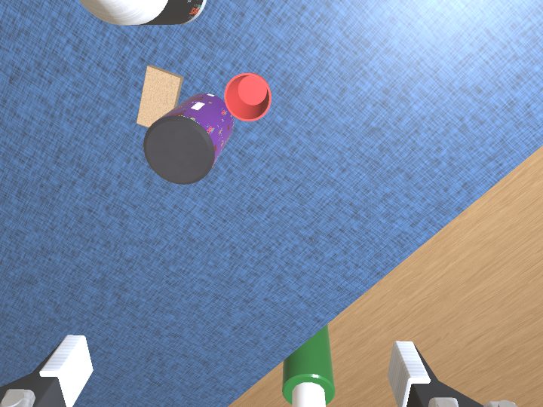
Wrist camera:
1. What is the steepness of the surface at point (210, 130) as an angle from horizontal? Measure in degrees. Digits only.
90
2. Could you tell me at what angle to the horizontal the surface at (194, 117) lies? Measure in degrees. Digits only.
89
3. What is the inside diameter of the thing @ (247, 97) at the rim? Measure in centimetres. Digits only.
4.5
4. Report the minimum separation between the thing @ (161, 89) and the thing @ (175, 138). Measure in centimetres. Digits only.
0.5
